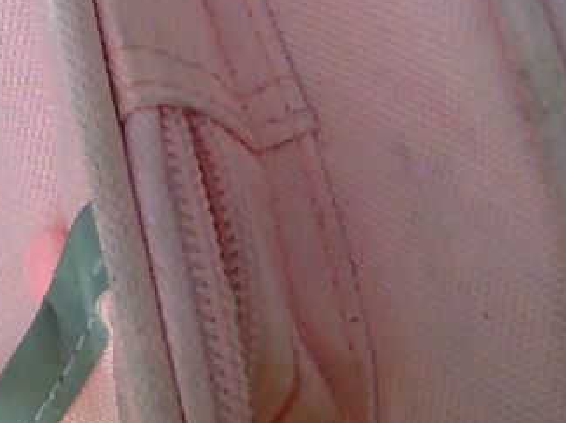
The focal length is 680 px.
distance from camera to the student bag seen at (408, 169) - 9.1 cm
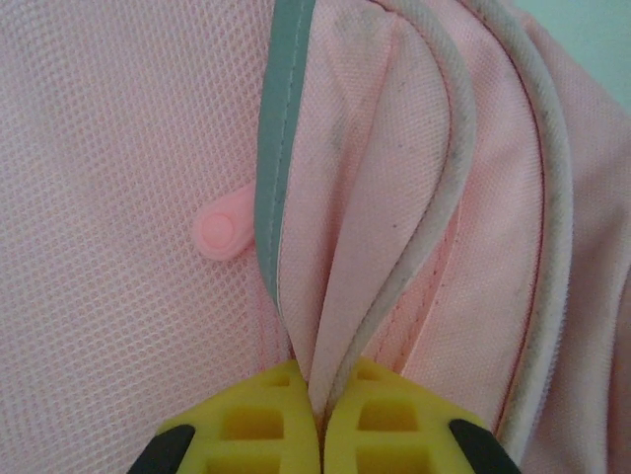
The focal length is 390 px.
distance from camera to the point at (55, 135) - 9.7 cm
